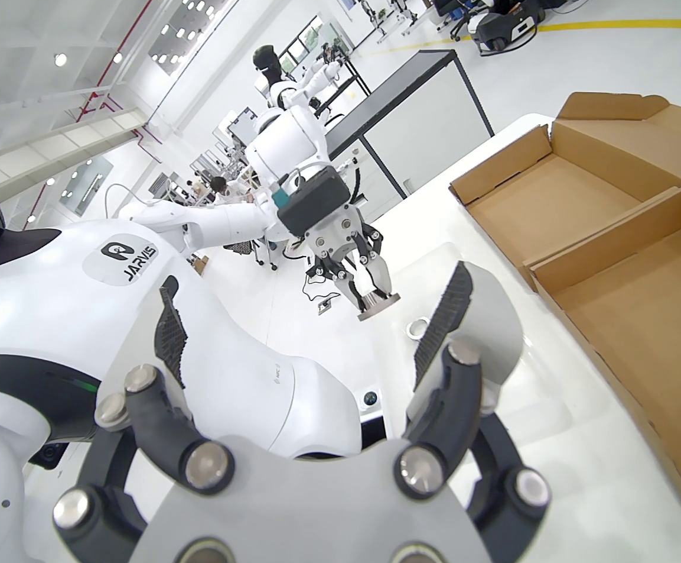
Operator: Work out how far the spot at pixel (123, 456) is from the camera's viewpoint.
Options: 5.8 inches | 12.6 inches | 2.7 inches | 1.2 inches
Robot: 2.7 inches
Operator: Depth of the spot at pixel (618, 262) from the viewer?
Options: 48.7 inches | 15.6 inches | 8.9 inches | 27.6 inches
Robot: 15.6 inches
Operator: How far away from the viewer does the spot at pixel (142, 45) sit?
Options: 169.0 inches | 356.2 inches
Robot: 169.0 inches
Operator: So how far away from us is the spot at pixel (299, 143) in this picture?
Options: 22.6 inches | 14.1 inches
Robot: 14.1 inches
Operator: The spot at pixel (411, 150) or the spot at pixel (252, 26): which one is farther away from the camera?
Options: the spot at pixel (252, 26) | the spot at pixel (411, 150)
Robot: the spot at pixel (252, 26)
